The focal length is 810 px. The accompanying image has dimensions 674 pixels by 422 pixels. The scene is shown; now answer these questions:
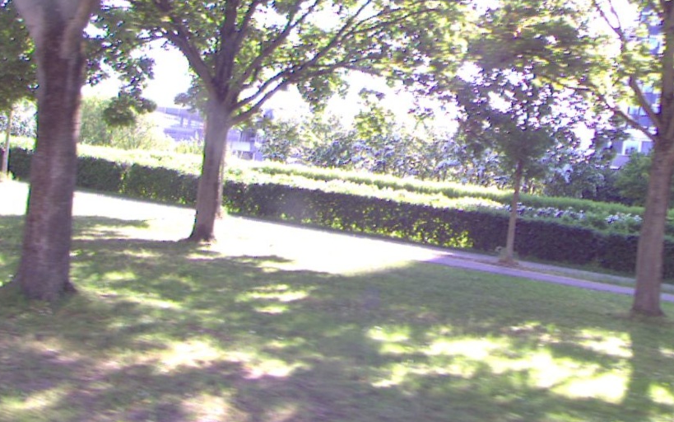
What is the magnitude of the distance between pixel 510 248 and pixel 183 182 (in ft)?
49.6

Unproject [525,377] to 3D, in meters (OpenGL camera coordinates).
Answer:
(1.87, -1.58, -7.90)

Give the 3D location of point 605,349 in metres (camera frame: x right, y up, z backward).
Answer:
(3.49, -1.73, -10.30)

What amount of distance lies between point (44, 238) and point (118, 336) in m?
1.55

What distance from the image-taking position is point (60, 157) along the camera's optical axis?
840 cm

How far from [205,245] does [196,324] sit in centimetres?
1077

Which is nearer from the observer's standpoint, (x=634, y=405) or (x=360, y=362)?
(x=634, y=405)

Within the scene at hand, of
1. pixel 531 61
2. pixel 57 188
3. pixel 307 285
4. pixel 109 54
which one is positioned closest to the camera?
pixel 57 188

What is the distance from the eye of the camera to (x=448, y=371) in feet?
25.8

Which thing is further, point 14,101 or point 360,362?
point 14,101

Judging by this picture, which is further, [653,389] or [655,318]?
[655,318]

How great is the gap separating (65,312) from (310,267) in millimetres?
9418

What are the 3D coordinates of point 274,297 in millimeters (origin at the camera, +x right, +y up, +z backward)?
(-875, -1192, -11693)

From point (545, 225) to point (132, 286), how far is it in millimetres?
18110

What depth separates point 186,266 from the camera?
14744mm

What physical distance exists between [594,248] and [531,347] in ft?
56.1

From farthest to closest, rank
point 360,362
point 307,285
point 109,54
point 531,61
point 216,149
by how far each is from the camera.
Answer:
1. point 109,54
2. point 216,149
3. point 307,285
4. point 531,61
5. point 360,362

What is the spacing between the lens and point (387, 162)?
162ft

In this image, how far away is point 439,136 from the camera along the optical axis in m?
49.5

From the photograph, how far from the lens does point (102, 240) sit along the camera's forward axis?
695 inches

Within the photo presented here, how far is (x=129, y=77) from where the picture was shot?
75.9 ft

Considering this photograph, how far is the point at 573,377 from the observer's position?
323 inches

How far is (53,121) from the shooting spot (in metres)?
8.34
